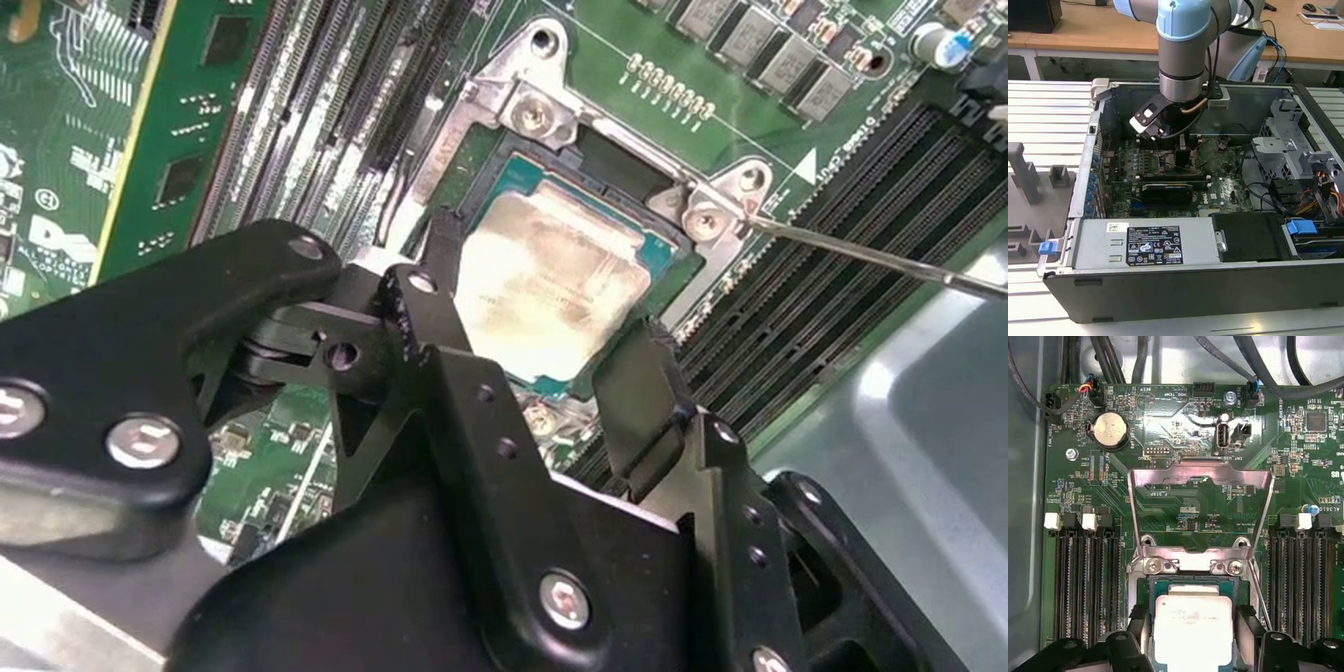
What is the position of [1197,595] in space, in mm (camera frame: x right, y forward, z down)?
(12, 154, 51)

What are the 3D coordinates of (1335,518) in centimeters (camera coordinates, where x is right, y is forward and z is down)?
(9.4, 16.2, 0.8)

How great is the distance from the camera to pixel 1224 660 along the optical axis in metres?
0.15

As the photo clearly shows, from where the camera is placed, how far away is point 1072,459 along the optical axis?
16.6cm

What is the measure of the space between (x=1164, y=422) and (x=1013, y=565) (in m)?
0.11

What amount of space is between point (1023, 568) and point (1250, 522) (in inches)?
5.13

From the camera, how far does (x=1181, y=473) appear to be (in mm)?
160

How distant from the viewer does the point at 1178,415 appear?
0.17m

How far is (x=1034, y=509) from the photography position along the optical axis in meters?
0.16

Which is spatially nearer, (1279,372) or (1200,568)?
(1200,568)

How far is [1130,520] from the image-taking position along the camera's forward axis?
0.16 meters

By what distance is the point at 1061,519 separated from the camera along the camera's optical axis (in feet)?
0.54

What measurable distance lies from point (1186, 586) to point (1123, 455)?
84mm

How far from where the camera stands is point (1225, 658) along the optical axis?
0.495 feet

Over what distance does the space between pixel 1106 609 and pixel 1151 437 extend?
0.342 ft

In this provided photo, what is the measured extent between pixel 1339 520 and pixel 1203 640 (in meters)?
0.10

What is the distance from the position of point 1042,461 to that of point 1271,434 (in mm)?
138

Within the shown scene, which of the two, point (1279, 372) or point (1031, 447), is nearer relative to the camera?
point (1031, 447)

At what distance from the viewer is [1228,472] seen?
0.537 ft

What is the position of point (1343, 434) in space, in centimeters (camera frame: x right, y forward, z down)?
(10.0, 16.5, -4.1)
